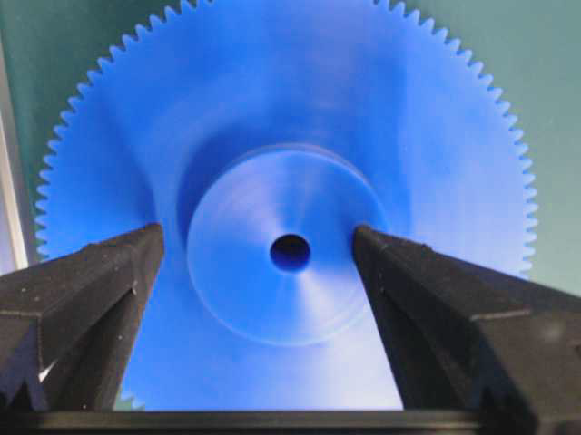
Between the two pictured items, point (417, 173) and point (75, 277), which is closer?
point (75, 277)

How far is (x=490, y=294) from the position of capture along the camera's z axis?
0.340 feet

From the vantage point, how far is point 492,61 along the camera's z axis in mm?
190

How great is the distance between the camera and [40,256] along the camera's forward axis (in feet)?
0.63

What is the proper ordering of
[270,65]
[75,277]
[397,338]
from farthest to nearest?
[270,65] > [397,338] > [75,277]

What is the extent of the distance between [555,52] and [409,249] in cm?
10.4

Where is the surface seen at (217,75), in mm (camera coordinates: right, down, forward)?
(-19, -42, 176)

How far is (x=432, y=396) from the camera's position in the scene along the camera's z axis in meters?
0.12

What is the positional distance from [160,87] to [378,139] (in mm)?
70

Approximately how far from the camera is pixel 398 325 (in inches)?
5.42

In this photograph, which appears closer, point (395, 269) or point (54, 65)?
point (395, 269)

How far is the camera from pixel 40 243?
0.19 metres

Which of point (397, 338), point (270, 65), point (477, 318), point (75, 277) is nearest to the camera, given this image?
point (477, 318)

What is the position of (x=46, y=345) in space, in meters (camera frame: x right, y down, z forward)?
(-0.039, 0.022, 0.096)

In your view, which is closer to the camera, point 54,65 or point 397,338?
point 397,338

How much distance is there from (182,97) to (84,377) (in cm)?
8.9

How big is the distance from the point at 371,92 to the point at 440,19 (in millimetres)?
35

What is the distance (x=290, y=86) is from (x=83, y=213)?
7.8cm

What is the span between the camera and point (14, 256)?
186 millimetres

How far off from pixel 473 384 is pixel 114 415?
56mm

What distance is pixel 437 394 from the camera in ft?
0.40

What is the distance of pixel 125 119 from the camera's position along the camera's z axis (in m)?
0.18

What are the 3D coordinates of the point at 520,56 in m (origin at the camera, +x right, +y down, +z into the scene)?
(0.080, -0.052, 0.190)
